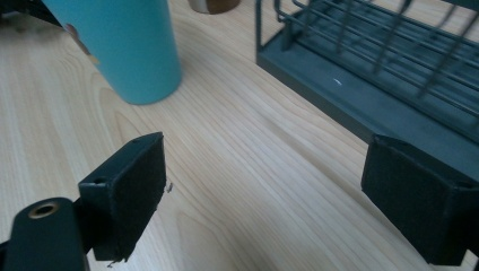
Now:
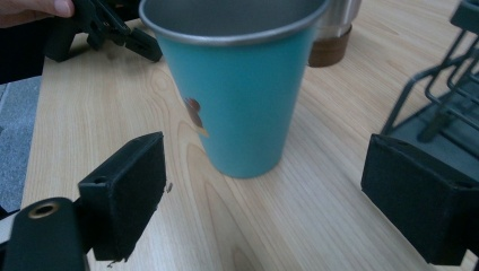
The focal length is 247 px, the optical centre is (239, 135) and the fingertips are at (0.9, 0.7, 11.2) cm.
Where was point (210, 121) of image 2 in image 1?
[96, 45]
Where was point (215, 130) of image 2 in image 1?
[104, 54]
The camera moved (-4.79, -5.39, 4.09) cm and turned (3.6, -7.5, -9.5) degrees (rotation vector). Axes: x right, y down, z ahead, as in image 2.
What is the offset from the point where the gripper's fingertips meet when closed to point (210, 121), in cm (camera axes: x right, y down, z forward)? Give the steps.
In image 1: (96, 45)
Lens distortion: small
With the camera's turn undone = (96, 45) rotated by (-3.6, 7.5, 9.5) degrees = (153, 49)
Parallax in y = 49 - 121 = -72 px
Pixels from centre = 49 - 135 = -86 px
Depth = (focal length * move down - pixels from centre * move ahead) / parallax = (247 * (-5.39) - (-86) * 4.09) / (-72) = (-1331.33 - (-351.74)) / (-72) = -979.59 / (-72) = 13.6 cm
Right of the camera = (x - centre x) * depth / focal length = (210 - 239) * 13.6 / 247 = -1.6 cm
Down from the camera = (y - centre y) * depth / focal length = (121 - 135) * 13.6 / 247 = -0.8 cm
Offset = (right, down, depth) - fingertips = (-1.6, -0.8, 13.6) - (0.9, 0.7, 11.2) = (-2.5, -1.5, 2.4) cm
Would closing now pinch that exact spot? no
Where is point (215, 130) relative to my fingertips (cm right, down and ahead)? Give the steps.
In image 1: (104, 54)
Lens distortion: small
With the camera's turn undone = (104, 54) rotated by (-3.6, 7.5, 9.5) degrees = (158, 58)
Parallax in y = 58 - 130 = -72 px
Pixels from centre = 58 - 135 = -77 px
Depth = (focal length * move down - pixels from centre * move ahead) / parallax = (247 * (-5.39) - (-77) * 4.09) / (-72) = (-1331.33 - (-314.93)) / (-72) = -1016.4 / (-72) = 14.1 cm
Right of the camera = (x - centre x) * depth / focal length = (215 - 239) * 14.1 / 247 = -1.4 cm
Down from the camera = (y - centre y) * depth / focal length = (130 - 135) * 14.1 / 247 = -0.3 cm
Offset = (right, down, depth) - fingertips = (-1.4, -0.3, 14.1) - (0.9, 0.7, 11.2) = (-2.3, -1.0, 2.9) cm
Would closing now pinch that exact spot? no
